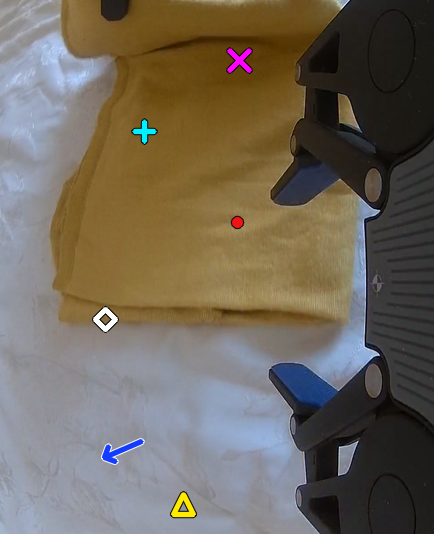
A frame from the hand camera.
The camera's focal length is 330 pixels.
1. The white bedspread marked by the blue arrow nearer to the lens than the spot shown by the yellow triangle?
no
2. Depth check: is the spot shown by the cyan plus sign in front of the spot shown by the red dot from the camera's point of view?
no
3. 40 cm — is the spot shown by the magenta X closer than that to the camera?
yes
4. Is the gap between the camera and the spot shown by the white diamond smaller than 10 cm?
no
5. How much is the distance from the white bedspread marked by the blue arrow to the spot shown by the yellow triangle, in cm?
7.9
